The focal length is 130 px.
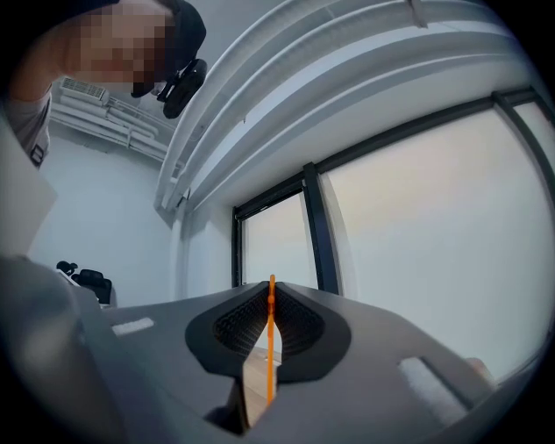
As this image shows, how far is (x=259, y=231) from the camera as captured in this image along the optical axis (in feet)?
3.726

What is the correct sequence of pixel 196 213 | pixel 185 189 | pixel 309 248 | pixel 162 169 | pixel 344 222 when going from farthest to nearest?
pixel 196 213, pixel 185 189, pixel 162 169, pixel 309 248, pixel 344 222

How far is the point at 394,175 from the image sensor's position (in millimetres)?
566

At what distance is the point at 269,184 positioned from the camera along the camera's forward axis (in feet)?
3.499

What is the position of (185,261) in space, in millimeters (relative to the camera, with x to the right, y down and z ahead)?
(-1164, 497, 1449)

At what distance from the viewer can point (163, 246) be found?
4.942ft

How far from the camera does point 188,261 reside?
4.758 ft

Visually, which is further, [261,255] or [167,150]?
[167,150]

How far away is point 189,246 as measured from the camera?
4.964ft

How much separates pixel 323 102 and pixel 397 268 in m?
0.962

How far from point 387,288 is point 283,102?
115.7 centimetres

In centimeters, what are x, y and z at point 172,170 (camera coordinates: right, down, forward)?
(-96.6, -46.9, 98.3)

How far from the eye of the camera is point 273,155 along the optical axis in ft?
2.518

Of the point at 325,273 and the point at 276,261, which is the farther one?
the point at 276,261

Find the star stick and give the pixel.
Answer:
(270, 348)

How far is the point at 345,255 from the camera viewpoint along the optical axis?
68.6 centimetres

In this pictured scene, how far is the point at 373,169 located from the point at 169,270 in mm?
2026

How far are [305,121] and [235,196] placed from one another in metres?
0.845
